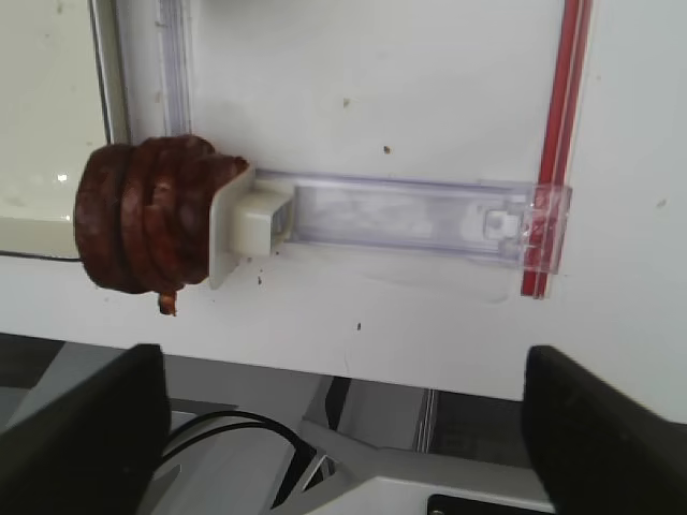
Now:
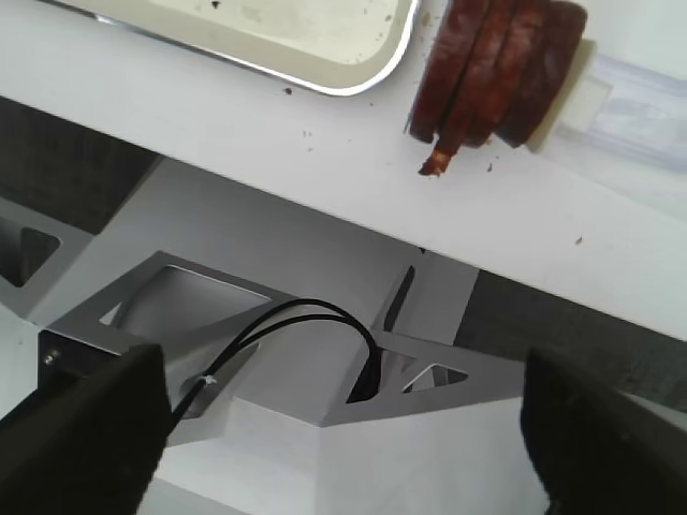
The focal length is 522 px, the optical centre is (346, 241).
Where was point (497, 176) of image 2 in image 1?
[269, 287]
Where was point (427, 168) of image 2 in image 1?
[163, 309]
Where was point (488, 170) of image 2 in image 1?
[259, 283]
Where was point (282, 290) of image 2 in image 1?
[212, 401]
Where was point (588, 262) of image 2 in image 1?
[375, 344]
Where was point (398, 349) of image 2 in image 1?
[311, 441]
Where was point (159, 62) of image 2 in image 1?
out of view
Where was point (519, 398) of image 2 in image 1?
[358, 488]
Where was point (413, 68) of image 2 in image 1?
hidden
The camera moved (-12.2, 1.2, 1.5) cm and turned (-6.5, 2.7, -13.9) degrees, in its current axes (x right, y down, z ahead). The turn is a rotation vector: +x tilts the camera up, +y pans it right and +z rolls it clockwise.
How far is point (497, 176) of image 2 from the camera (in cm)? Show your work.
In image 1: (269, 287)
Lens distortion: small
Corrected for the turn = (269, 287) rotated by (6.5, -2.7, 13.9) degrees = (242, 205)
Parallax in x = 242 − 497 = -255 px
Pixels from centre = 242 − 346 = -104 px
Depth = (focal length × move right − pixels from centre × move ahead) / parallax = (522 × (-12.2) − (-104) × 1.5) / (-255) = (-6368.4 − (-156)) / (-255) = -6212.4 / (-255) = 24.4 cm
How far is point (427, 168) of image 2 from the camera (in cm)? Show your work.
In image 1: (163, 309)
Lens distortion: small
Corrected for the turn = (163, 309) rotated by (6.5, -2.7, 13.9) degrees = (132, 201)
Parallax in x = 132 − 427 = -295 px
Pixels from centre = 132 − 346 = -214 px
Depth = (focal length × move right − pixels from centre × move ahead) / parallax = (522 × (-12.2) − (-214) × 1.5) / (-295) = (-6368.4 − (-321)) / (-295) = -6047.4 / (-295) = 20.5 cm
